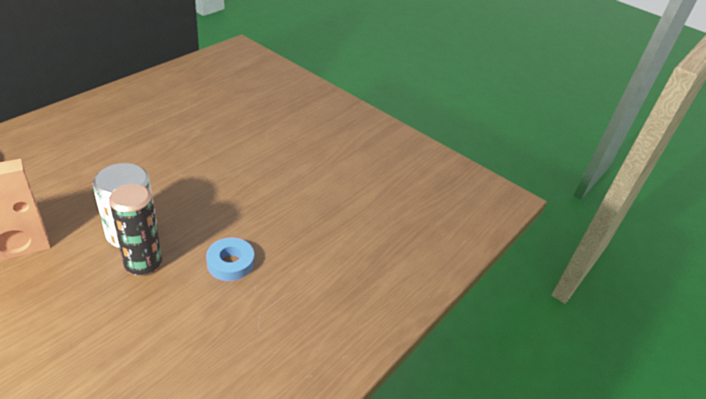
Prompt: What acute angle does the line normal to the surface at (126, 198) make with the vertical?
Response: About 0 deg

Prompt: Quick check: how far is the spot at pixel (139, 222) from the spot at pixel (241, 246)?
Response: About 16.0 centimeters

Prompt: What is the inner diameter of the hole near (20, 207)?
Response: About 1.9 centimeters

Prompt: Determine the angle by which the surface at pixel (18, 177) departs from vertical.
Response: About 0 deg

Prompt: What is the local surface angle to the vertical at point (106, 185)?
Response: About 90 deg

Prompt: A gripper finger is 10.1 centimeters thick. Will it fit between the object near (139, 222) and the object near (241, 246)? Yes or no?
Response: No

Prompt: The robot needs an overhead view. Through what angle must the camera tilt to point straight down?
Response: About 48 deg

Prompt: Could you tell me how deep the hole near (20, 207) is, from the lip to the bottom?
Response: About 0.6 centimeters

